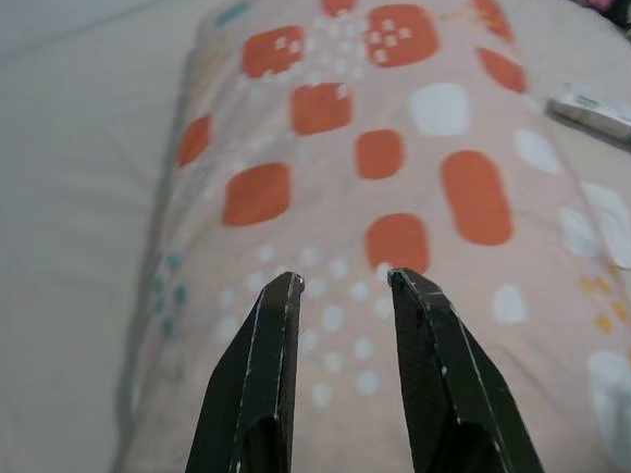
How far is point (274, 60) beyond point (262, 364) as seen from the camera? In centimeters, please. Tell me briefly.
by 33.3 cm
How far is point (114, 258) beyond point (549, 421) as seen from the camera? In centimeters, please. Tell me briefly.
by 24.2 cm
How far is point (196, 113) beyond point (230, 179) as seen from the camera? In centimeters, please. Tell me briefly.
by 6.5 cm
